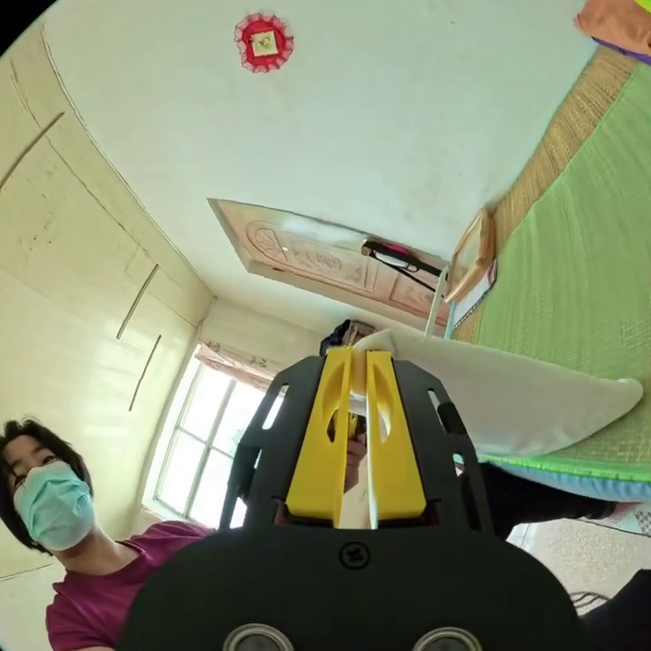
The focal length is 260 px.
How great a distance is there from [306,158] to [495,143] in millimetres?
856

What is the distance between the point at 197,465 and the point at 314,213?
12.024 ft

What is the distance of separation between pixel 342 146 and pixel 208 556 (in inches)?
51.87

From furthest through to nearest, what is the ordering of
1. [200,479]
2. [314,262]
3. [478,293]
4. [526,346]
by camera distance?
[200,479], [314,262], [478,293], [526,346]

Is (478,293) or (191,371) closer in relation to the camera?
(478,293)

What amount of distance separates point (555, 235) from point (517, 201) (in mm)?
372

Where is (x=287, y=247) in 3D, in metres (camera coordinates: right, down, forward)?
(-0.314, -0.639, 2.078)

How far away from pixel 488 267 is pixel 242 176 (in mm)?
1438

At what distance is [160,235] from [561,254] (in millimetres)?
3160

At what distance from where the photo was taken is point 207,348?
3.412 meters

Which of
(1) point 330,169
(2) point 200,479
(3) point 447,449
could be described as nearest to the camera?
(3) point 447,449

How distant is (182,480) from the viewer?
318.1 cm

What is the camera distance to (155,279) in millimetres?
2594

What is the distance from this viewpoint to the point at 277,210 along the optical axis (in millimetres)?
1658

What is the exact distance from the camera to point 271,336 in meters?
3.435

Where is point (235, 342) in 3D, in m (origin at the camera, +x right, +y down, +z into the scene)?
(-1.232, 0.207, 3.466)

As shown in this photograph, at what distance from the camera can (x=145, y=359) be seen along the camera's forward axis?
2.777 meters

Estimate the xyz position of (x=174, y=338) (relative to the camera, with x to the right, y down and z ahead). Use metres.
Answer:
(-2.022, 0.124, 3.169)

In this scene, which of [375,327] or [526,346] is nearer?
[526,346]

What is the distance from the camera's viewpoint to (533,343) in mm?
477

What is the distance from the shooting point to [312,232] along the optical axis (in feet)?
5.762

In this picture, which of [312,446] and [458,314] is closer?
[312,446]

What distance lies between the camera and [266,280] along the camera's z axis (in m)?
2.652
